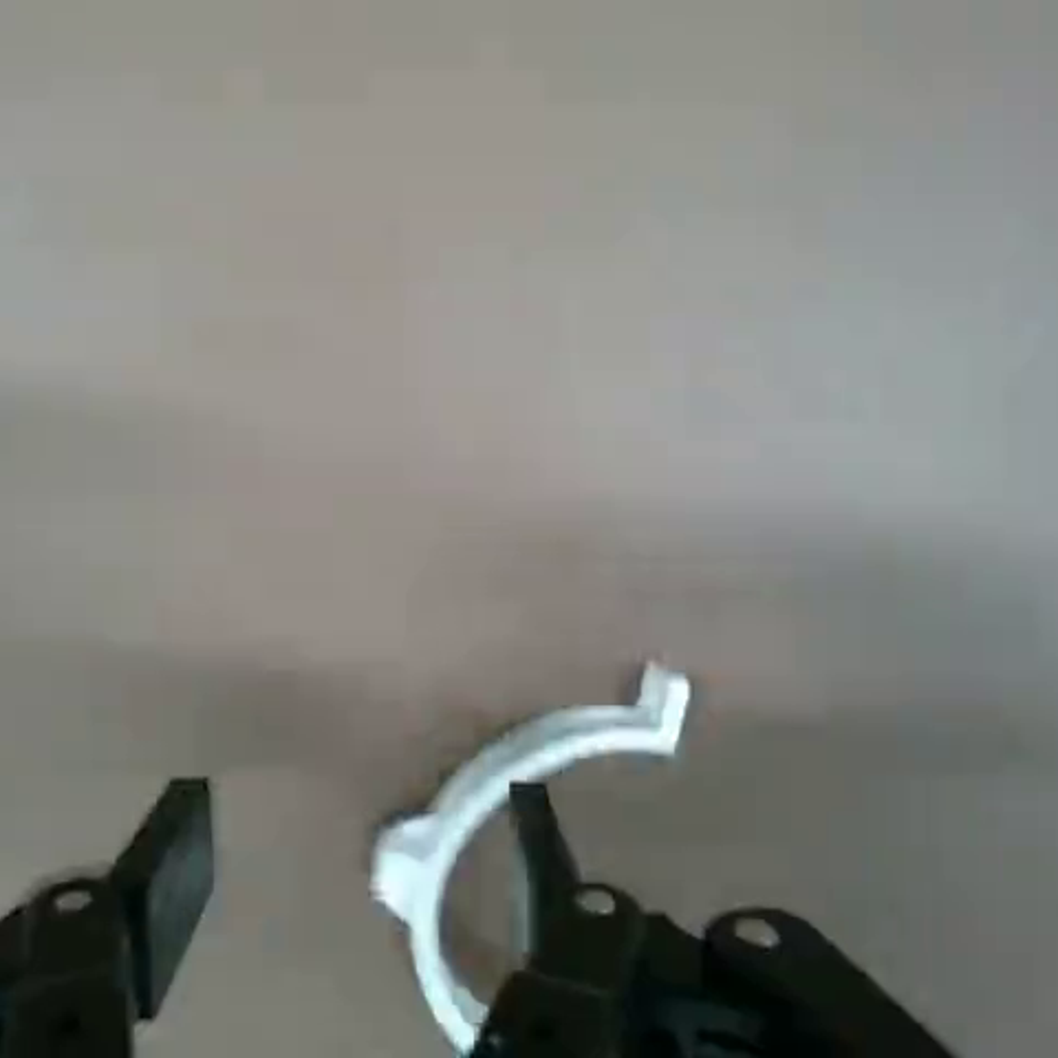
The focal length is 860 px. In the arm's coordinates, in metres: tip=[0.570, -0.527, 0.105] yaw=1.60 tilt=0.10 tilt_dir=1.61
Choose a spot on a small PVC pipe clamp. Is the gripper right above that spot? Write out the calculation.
Small PVC pipe clamp: at (415, 849)
Where the gripper would land: (350, 661)
Error right in the image ≈ 0.017 m
Error up in the image ≈ -0.053 m
Image right, in the arm's axes = (cos(yaw), sin(yaw)) = (cos(1.60), sin(1.60)) = (-0.029, 1.000)
Image up, in the arm's axes = (-sin(yaw), cos(yaw)) = (-1.000, -0.029)
Move = error right × image right + error up × image up = 0.017 × (-0.029, 1.000) + (-0.053) × (-1.000, -0.029) = (0.053, 0.019) m
Goal = tip + move = (0.570, -0.527) + (0.053, 0.019) = (0.623, -0.508) m
Length of the move = √(0.053² + 0.019²) = 0.056 m
Lined up (within 0.02 m)? 0.056 ≥ 0.02, so no
